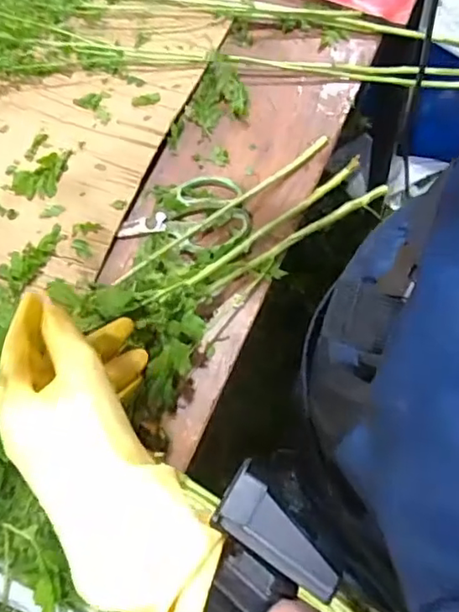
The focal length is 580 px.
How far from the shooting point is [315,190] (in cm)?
65.7

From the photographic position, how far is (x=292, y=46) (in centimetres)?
72.8

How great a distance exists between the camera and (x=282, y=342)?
141.9 centimetres

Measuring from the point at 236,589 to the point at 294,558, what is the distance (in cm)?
3.4

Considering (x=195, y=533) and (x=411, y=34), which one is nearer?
(x=195, y=533)

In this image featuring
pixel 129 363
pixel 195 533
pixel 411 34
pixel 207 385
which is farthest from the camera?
pixel 411 34

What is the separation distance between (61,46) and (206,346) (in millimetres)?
415

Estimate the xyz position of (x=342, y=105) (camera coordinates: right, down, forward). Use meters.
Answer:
(0.141, -0.257, 0.704)

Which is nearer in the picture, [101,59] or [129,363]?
[129,363]

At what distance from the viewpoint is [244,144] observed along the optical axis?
26.96 inches

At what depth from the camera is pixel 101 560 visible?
32.8cm

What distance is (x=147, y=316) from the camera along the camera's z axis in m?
0.51

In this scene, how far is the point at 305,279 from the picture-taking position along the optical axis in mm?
1363

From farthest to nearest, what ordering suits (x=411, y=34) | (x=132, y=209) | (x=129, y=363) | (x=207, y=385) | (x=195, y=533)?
(x=411, y=34), (x=132, y=209), (x=207, y=385), (x=129, y=363), (x=195, y=533)

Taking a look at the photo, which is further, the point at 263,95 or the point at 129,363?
the point at 263,95

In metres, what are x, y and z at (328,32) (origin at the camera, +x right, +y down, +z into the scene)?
(0.131, -0.368, 0.729)

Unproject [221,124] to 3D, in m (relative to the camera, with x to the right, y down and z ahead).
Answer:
(-0.012, -0.229, 0.689)

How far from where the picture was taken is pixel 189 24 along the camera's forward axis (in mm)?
727

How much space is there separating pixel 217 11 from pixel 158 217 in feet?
1.03

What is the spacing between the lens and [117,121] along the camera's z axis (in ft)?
2.20

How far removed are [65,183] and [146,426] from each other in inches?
11.41

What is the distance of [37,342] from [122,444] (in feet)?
0.38

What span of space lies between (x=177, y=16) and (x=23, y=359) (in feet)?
1.80
